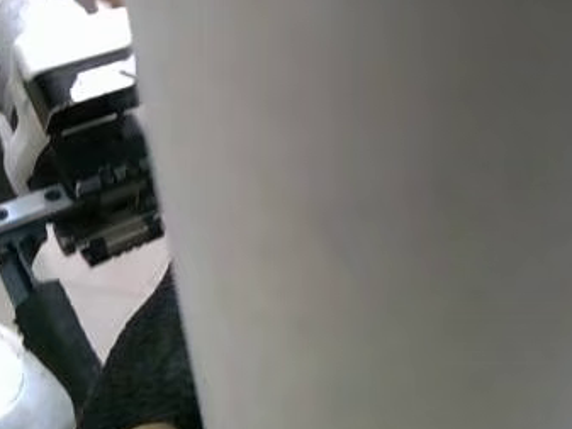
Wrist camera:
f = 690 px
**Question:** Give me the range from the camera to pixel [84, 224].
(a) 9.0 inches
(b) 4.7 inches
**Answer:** a

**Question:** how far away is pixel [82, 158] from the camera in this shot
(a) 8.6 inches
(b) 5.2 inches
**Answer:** a

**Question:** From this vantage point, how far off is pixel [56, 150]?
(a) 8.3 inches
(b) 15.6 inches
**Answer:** a

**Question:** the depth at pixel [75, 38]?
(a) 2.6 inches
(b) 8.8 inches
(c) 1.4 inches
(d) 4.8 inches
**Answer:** b

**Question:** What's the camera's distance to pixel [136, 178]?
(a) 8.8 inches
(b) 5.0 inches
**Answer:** a

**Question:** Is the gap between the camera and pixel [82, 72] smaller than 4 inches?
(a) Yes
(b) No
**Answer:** b

